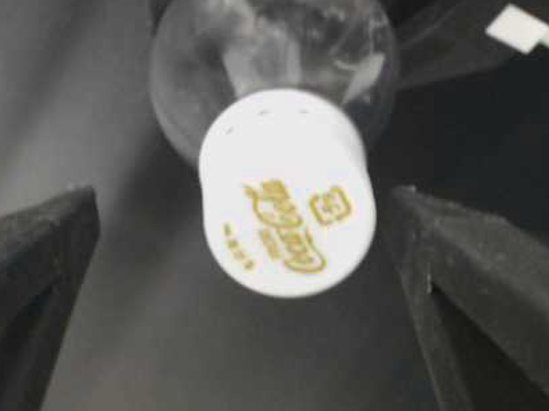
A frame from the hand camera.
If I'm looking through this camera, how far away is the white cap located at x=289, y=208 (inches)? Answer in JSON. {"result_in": 5.7}
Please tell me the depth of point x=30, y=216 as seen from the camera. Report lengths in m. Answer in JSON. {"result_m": 0.130}
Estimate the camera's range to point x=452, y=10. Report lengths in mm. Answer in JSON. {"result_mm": 230}
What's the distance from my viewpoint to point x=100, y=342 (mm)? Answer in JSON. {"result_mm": 374}
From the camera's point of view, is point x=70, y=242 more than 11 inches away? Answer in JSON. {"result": false}
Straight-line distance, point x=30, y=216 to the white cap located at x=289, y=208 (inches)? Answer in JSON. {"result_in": 1.7}
